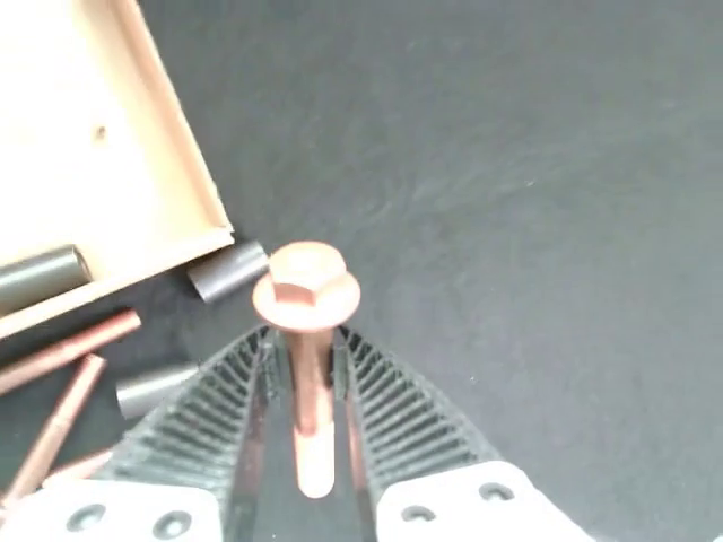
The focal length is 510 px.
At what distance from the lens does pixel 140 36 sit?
220mm

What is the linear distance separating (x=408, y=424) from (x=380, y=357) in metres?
0.023

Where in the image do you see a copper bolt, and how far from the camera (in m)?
[306, 296], 0.107 m

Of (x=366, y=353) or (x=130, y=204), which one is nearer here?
(x=366, y=353)

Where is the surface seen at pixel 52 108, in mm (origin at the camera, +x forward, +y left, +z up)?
(219, 133, 69)

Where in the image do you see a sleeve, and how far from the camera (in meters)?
(153, 390), 0.222 meters

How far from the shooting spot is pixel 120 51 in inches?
9.00

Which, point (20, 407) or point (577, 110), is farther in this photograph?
point (577, 110)

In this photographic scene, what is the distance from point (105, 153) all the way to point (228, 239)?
0.228ft

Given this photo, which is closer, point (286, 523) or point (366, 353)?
point (366, 353)

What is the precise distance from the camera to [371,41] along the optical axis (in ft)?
0.864

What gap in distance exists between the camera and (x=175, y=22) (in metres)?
0.236

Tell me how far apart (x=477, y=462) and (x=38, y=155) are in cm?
22.0

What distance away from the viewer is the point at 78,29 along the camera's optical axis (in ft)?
0.732

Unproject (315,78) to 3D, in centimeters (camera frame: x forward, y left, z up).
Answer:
(25.4, 2.4, 9.5)

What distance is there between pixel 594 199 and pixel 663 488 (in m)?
0.175

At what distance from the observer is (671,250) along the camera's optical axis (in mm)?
313

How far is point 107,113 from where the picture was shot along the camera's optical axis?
0.226 m

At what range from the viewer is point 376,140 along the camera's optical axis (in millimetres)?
262
